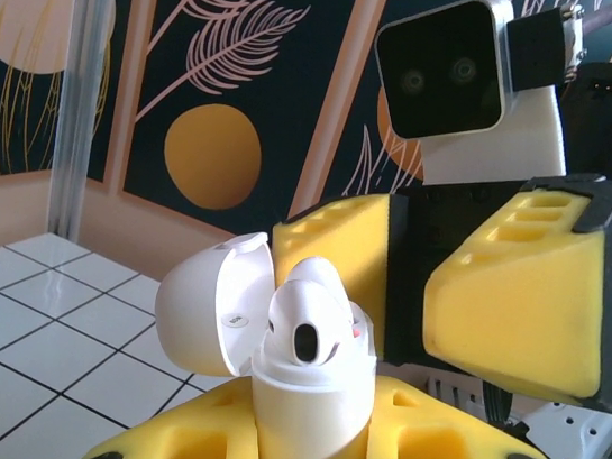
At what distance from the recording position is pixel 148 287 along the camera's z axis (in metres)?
0.733

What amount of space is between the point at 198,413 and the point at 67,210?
86.3cm

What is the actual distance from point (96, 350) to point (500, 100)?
559 millimetres

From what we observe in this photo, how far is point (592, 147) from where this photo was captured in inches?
7.84

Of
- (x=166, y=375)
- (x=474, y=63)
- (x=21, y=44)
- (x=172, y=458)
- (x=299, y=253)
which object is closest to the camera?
(x=172, y=458)

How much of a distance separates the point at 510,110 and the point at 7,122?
2.437 ft

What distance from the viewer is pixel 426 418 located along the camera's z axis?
7.3 centimetres

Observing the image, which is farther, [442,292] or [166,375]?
[166,375]

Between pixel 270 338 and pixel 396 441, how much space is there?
25 mm

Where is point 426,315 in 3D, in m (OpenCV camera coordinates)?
(0.024, 0.017, 0.087)

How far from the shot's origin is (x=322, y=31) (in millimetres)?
670

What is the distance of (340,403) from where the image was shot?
6.7 cm

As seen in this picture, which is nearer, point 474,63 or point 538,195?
point 538,195

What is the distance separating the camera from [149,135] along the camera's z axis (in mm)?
772

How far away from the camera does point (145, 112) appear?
2.506 ft

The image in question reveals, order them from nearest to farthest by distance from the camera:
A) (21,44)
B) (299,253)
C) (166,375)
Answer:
(299,253)
(166,375)
(21,44)

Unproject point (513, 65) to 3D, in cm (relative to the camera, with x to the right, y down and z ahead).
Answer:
(7.0, -5.5, 15.1)

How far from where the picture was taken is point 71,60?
0.741 m

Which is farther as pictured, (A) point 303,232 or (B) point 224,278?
(A) point 303,232

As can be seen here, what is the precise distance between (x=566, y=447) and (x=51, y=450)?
1.543 feet

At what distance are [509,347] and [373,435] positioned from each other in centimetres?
3.6

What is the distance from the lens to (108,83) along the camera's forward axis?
0.766m

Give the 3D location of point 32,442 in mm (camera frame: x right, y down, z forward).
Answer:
(-262, 204, 410)
